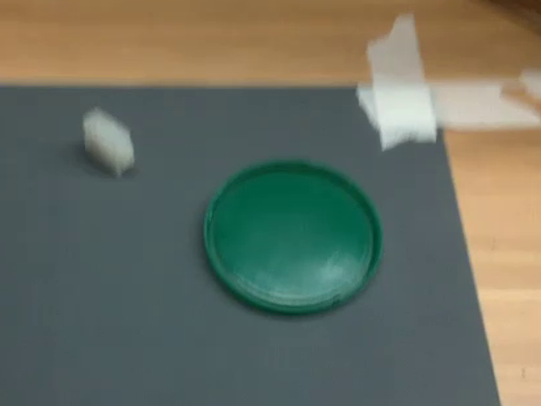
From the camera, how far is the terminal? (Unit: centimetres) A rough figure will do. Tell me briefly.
About 40 centimeters from the camera.
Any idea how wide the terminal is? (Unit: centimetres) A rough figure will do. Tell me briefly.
3 centimeters, roughly.
